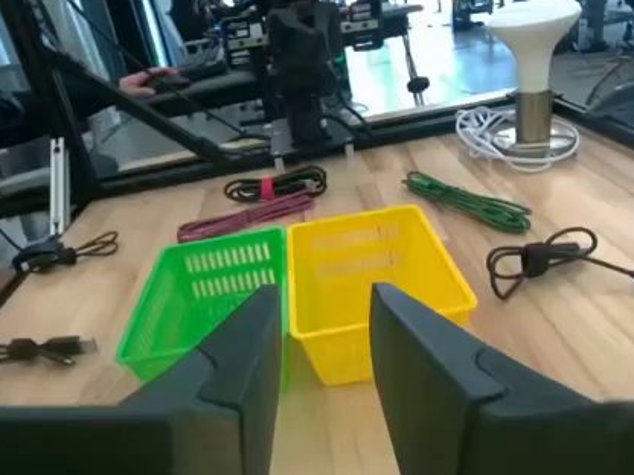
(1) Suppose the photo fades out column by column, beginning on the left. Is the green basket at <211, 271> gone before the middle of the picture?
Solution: yes
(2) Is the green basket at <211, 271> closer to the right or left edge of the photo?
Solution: left
